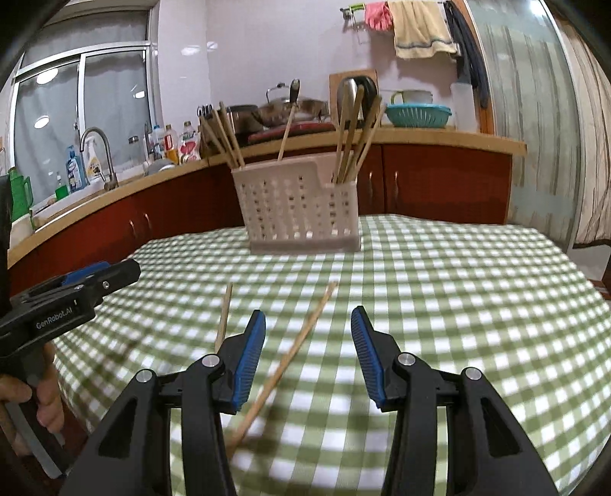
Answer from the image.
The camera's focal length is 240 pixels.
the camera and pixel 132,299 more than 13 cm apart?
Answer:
yes
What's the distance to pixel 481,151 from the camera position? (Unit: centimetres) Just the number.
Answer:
42.7
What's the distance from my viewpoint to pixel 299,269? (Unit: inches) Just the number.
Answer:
13.1
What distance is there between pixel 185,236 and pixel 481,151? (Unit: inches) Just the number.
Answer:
31.4
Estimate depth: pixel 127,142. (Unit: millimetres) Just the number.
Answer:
1063
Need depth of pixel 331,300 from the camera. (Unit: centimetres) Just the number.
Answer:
26.0
